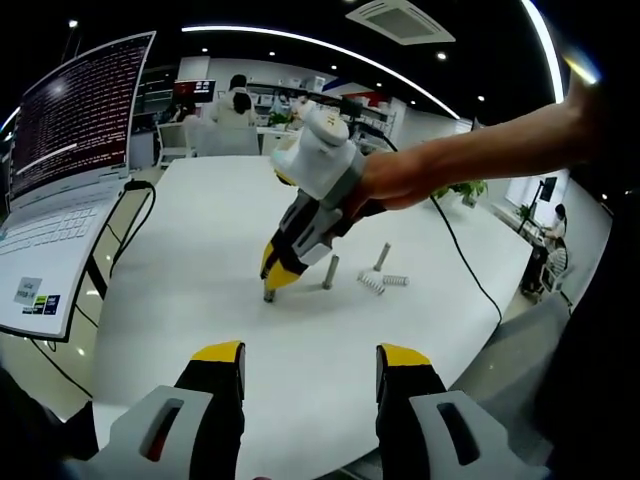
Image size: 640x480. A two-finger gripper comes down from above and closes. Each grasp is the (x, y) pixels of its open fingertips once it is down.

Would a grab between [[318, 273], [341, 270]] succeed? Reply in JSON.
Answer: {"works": true}

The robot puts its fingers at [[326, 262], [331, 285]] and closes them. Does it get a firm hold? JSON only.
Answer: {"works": true}

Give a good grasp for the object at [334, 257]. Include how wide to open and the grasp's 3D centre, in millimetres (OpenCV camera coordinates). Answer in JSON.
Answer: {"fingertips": [[327, 262], [335, 284]], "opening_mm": 49, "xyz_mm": [24, 36, 316]}

